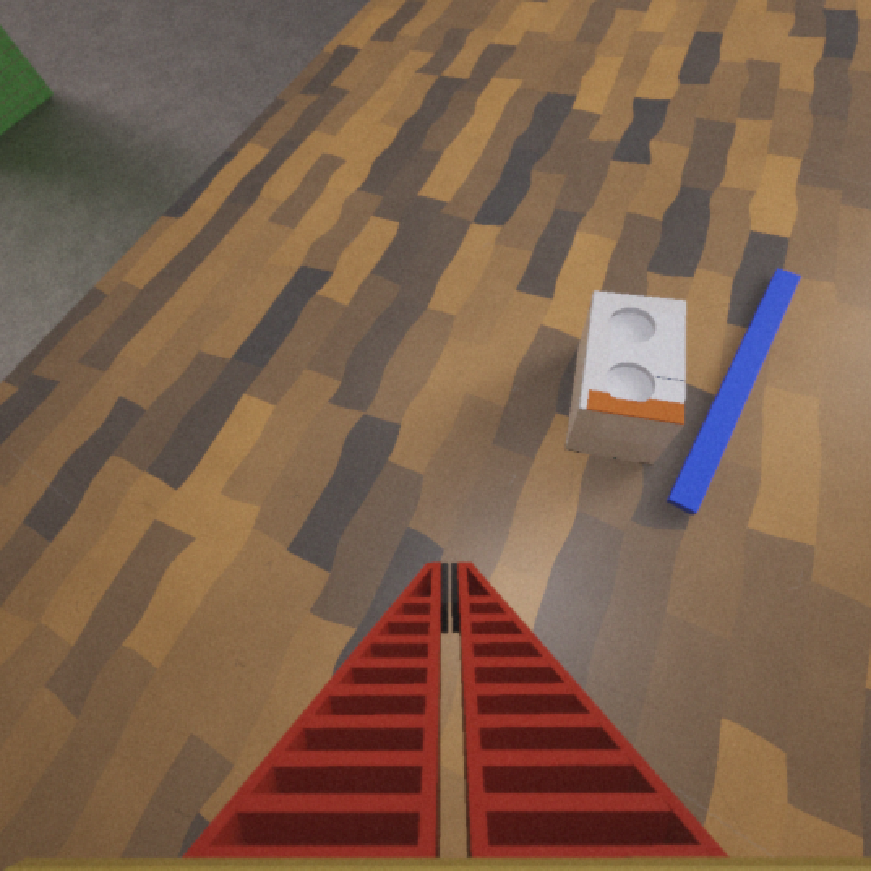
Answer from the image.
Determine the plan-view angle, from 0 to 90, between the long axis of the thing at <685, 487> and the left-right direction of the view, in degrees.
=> 56°
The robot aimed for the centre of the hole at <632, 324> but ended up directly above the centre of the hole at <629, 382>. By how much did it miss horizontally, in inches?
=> 1.2 in
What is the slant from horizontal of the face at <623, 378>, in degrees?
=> 0°
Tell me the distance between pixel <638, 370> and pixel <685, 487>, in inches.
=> 2.3 in
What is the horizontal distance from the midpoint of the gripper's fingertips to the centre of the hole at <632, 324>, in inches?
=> 5.5 in
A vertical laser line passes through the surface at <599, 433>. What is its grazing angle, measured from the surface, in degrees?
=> 0°
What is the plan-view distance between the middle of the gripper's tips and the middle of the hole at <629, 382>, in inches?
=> 4.4 in
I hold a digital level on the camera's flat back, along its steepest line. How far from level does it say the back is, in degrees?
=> 26°
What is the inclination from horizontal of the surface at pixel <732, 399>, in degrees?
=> 0°
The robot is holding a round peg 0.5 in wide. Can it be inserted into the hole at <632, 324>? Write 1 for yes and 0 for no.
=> 1
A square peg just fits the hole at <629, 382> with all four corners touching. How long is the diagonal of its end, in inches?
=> 0.8 in
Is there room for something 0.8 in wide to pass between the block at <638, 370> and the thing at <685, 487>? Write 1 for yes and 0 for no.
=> 0
